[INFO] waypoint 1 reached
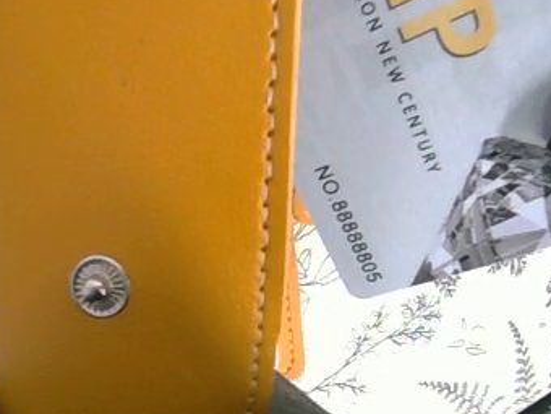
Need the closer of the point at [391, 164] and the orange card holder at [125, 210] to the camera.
the orange card holder at [125, 210]
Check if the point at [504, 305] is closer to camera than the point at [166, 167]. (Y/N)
N
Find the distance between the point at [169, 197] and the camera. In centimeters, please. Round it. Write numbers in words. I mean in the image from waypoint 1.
nine centimetres
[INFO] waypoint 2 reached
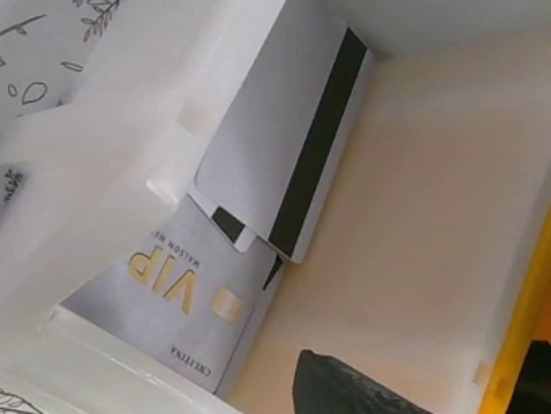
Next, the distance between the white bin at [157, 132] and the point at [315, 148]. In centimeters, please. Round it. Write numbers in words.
thirteen centimetres
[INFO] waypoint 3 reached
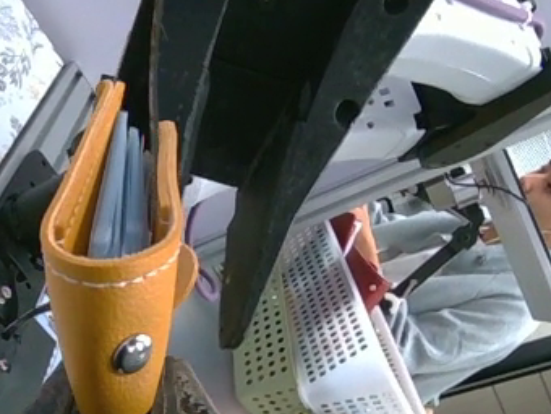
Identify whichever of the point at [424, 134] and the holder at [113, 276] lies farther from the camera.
the point at [424, 134]
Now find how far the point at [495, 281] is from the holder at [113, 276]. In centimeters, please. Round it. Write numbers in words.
one hundred seventy-two centimetres
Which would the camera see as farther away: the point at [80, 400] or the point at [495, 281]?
the point at [495, 281]
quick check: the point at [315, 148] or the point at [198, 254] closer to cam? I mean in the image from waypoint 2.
the point at [198, 254]
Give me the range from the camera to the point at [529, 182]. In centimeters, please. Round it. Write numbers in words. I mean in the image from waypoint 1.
twelve centimetres
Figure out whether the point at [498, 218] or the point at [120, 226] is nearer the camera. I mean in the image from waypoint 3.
the point at [120, 226]
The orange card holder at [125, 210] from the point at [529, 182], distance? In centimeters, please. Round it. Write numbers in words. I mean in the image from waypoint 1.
six centimetres
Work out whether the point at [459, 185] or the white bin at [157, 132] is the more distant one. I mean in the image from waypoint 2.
the point at [459, 185]
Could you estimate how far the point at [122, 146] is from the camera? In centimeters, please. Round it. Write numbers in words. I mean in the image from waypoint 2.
thirteen centimetres
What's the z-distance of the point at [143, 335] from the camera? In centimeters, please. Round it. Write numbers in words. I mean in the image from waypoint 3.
ten centimetres
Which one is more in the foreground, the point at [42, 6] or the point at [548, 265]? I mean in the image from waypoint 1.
the point at [42, 6]
